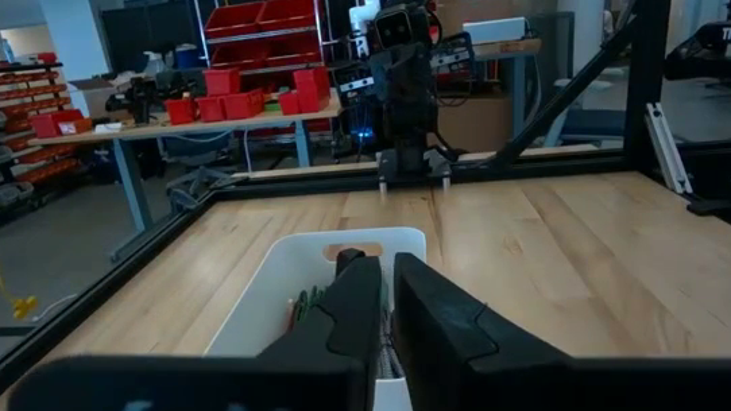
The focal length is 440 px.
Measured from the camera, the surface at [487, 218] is 63 cm away.
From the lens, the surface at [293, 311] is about 41 cm away.
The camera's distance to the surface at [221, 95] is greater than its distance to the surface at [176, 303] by 183 cm.
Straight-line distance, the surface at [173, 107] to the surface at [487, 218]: 227 cm.
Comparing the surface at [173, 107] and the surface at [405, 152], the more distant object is the surface at [173, 107].
